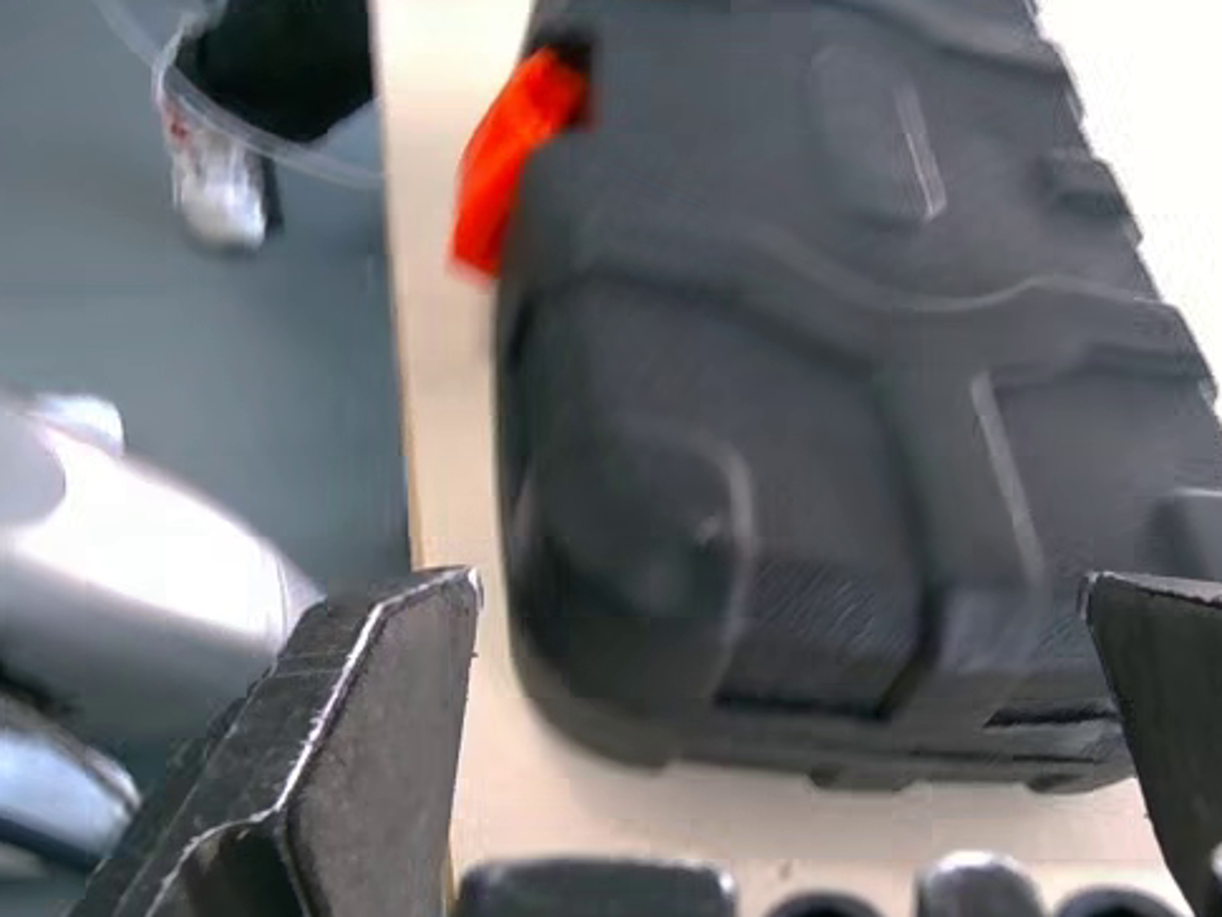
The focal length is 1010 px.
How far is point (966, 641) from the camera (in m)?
0.173
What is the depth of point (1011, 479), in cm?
18.8
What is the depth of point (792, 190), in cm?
21.2
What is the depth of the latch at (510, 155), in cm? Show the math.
Physical size ≈ 5.1 cm
Opposite edges: (454, 261), (562, 58)
Size in the image = √((562 - 454)² + (261 - 58)²) = 230 px
Distance from the camera = focal length · physical size / size in the image = 1010 · 5.1 / 230 = 22.4 cm
